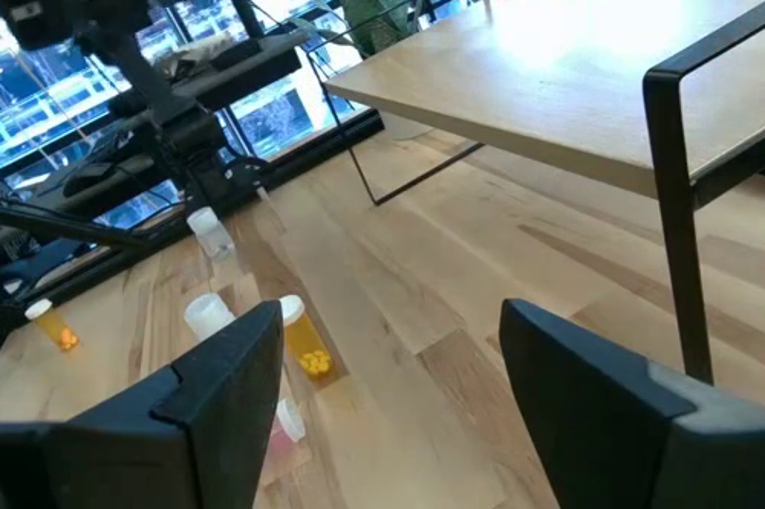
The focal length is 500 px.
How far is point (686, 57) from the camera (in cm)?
13.2
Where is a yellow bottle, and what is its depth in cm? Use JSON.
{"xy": [303, 340], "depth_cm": 34.1}
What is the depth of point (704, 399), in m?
0.063
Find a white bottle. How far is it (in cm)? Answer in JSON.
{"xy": [214, 240], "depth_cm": 60.8}
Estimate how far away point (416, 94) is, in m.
0.325
